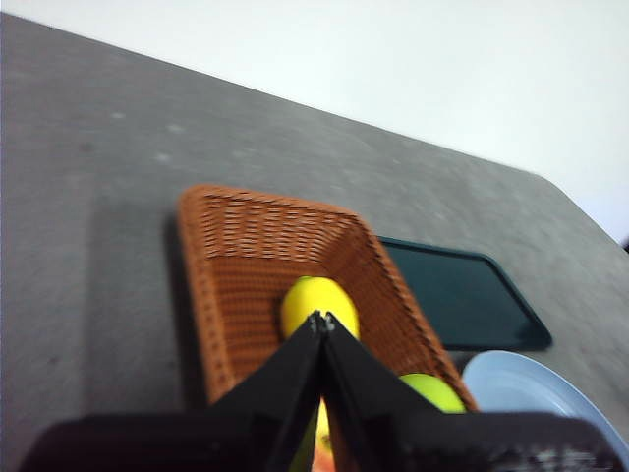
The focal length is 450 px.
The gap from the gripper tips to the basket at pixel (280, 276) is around 292mm.
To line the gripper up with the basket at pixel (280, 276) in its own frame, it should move 39mm to the left and 112mm down.
